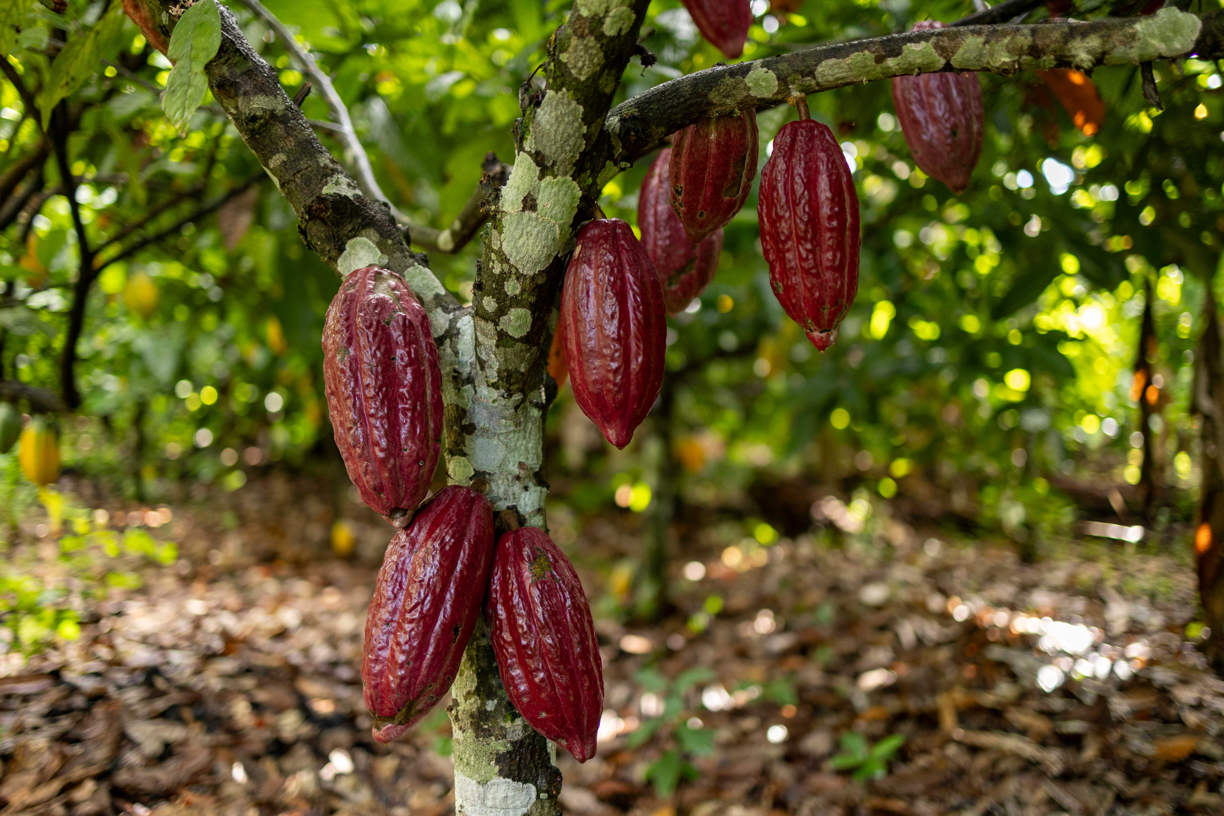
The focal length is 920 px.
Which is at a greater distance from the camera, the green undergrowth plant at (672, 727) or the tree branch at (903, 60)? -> The green undergrowth plant.
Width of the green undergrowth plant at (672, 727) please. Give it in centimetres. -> 16.8 centimetres.
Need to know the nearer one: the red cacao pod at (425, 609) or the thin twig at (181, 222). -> The red cacao pod.
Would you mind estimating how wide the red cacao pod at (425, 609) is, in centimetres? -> 7.0 centimetres.
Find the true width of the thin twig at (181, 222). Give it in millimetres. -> 12 millimetres.
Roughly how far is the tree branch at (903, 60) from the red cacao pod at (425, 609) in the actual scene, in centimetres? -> 48.6 centimetres.
